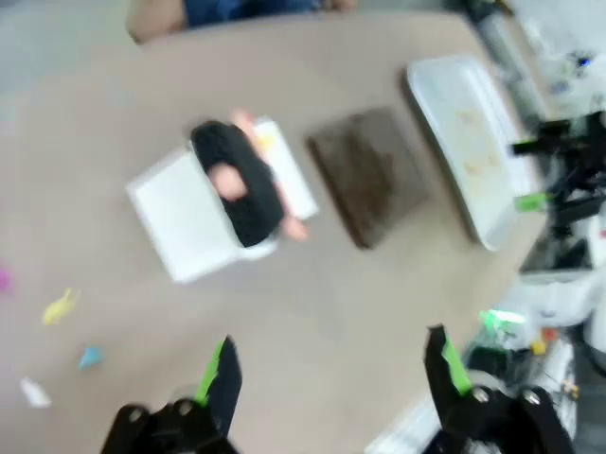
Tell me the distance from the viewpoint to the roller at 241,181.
192 millimeters
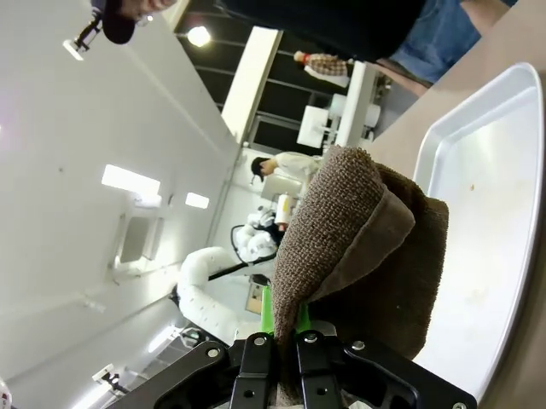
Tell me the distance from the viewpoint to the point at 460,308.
280 millimeters
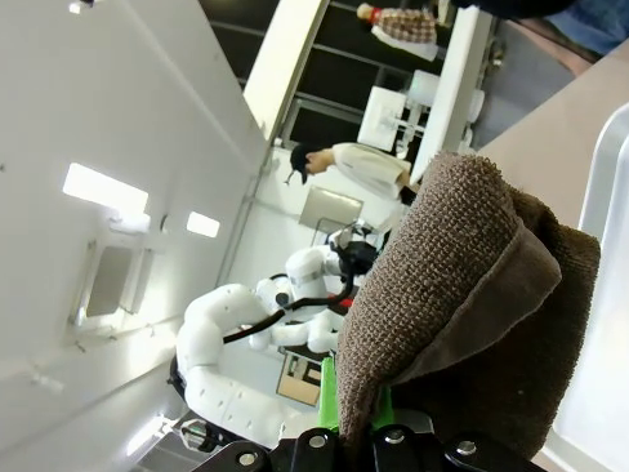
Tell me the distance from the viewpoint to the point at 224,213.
5247 millimeters
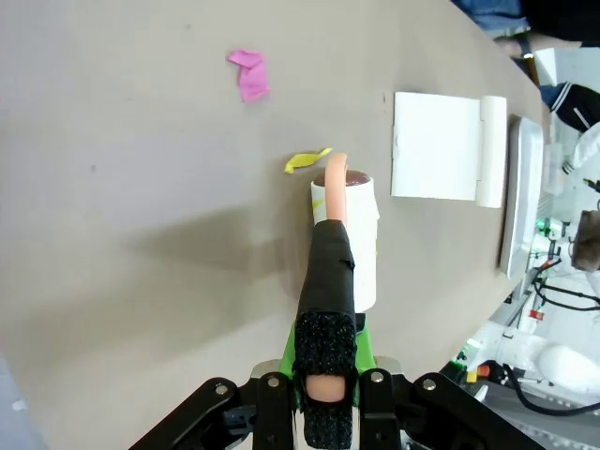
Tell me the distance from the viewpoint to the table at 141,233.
178 millimeters
